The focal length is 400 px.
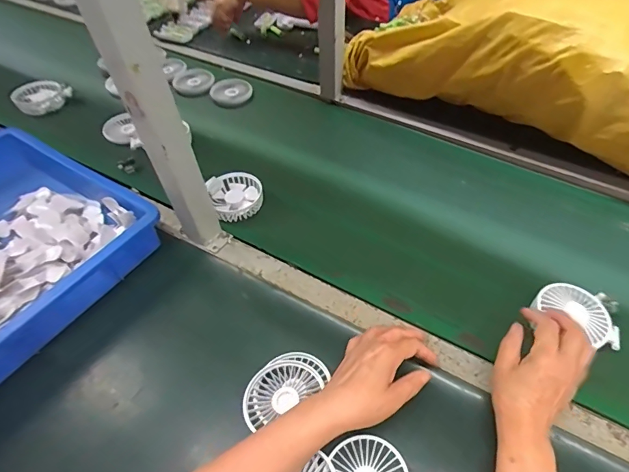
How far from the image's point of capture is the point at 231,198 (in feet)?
2.177

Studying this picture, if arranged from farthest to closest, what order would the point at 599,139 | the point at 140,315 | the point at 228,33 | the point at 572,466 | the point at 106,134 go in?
the point at 228,33 > the point at 106,134 > the point at 599,139 > the point at 140,315 > the point at 572,466

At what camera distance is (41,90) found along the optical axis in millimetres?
928

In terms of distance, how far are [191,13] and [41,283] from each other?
0.880 meters

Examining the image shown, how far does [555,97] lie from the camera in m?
0.629

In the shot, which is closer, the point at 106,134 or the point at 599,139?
the point at 599,139

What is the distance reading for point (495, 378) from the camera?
0.403m

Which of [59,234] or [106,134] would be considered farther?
[106,134]

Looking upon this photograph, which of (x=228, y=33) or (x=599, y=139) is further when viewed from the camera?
(x=228, y=33)

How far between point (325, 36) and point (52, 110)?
62.7 centimetres

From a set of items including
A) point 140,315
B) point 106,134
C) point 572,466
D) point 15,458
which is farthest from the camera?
point 106,134

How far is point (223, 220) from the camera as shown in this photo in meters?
0.641

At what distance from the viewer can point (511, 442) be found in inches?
14.39

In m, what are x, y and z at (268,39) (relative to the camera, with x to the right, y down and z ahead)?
(-0.117, -0.512, 1.054)

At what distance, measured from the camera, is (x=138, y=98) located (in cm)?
44.2

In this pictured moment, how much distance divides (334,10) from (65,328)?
664 mm

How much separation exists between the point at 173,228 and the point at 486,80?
1.939 ft

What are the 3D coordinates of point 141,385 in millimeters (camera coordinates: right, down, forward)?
(-205, 179, 498)

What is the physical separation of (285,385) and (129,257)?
28.5 cm

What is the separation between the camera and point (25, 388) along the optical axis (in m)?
0.508

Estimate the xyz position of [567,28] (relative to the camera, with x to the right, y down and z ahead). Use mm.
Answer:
(403, -330, 602)

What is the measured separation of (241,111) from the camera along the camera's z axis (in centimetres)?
86.8
